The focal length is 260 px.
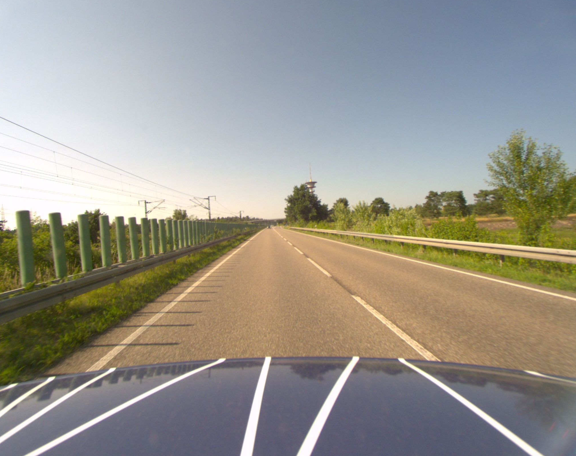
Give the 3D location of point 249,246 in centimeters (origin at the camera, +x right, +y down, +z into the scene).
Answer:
(-307, 144, 1986)

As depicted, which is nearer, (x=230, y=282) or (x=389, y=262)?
(x=230, y=282)

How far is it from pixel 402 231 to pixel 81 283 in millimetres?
17802

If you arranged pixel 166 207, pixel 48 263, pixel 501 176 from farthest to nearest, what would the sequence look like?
pixel 166 207, pixel 501 176, pixel 48 263

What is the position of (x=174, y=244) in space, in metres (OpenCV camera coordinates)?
(-4.72, 0.68, 10.28)

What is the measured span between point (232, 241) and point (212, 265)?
13514mm

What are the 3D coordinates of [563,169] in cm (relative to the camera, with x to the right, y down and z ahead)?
(841, -179, 869)

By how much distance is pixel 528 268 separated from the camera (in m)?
9.28

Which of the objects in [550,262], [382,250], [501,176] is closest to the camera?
[550,262]

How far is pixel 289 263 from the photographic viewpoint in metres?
10.8

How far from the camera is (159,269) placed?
25.6ft

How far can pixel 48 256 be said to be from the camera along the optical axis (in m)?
4.29

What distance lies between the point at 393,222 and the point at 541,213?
404 inches

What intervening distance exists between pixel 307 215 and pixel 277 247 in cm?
4883

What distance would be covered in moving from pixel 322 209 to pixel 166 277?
206 feet

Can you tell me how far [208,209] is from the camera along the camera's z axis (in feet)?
172

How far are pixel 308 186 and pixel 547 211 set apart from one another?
209 ft

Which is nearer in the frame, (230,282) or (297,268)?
(230,282)

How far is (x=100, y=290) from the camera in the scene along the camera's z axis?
4964 millimetres

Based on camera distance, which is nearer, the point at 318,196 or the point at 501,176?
the point at 501,176

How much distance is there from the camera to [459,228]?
12.9 metres

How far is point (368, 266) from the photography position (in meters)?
9.85

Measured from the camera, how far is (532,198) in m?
9.39
